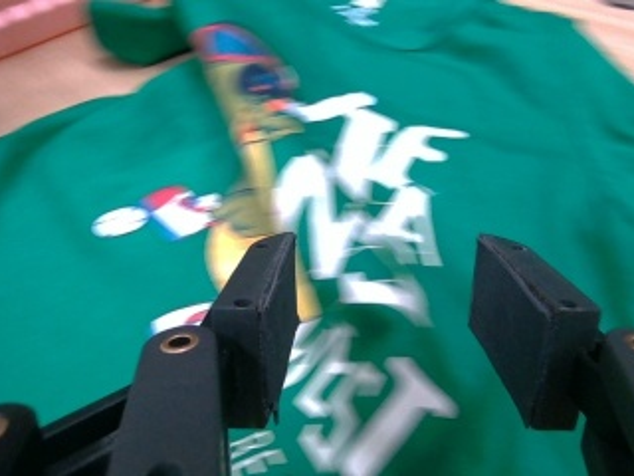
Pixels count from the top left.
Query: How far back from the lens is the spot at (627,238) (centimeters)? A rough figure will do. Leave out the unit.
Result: 16
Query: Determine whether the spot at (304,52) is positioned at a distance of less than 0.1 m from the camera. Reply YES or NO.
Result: NO.
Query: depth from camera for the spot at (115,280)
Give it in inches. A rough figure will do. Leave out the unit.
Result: 7
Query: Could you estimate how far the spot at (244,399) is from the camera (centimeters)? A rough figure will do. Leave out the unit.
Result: 8
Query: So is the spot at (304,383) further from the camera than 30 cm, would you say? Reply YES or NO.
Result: NO.
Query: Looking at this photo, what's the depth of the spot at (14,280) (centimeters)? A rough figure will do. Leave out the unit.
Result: 19
